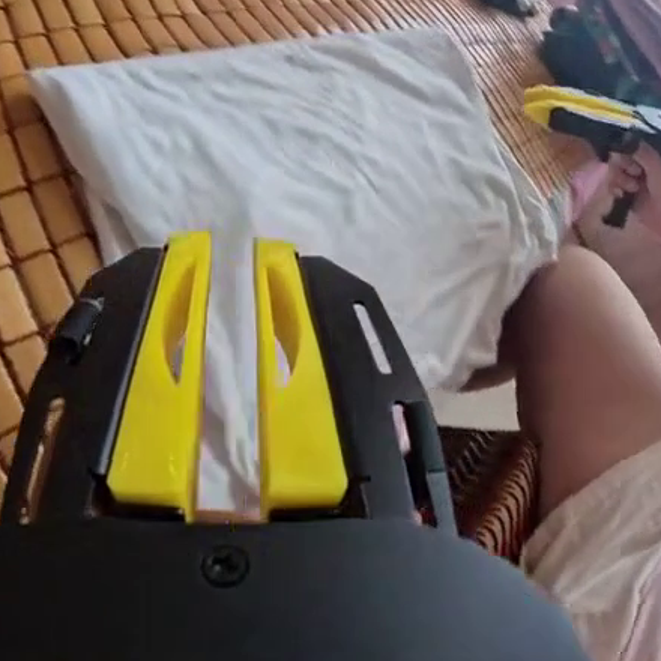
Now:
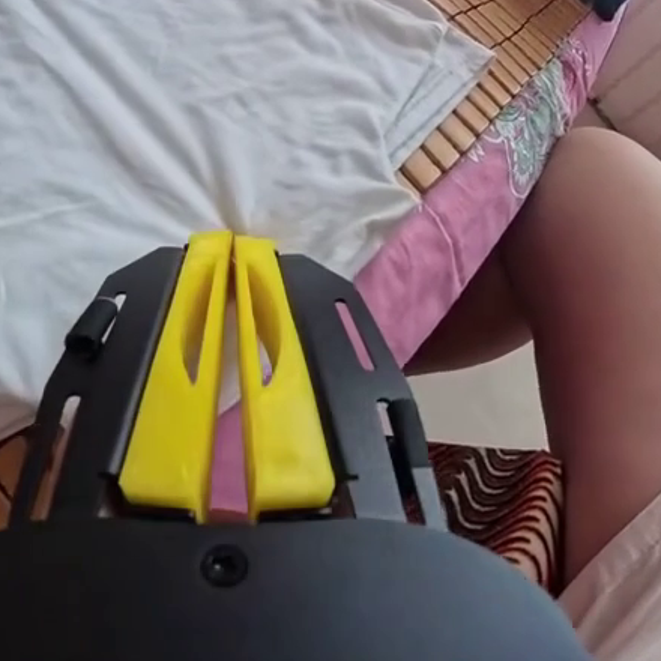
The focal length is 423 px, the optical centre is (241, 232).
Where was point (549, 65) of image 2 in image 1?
[560, 188]
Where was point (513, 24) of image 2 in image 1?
[542, 154]
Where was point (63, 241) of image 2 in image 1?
[358, 224]
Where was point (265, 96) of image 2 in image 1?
[438, 173]
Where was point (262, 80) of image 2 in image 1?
[436, 163]
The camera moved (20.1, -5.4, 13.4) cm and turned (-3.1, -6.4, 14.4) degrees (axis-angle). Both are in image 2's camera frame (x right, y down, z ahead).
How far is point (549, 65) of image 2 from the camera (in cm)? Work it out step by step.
Match in image 1: (560, 188)
Lens distortion: too large to triangulate
Depth by eye ≈ 32.9 cm
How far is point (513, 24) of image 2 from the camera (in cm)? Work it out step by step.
Match in image 1: (542, 154)
Lens distortion: too large to triangulate
Depth by eye ≈ 33.5 cm
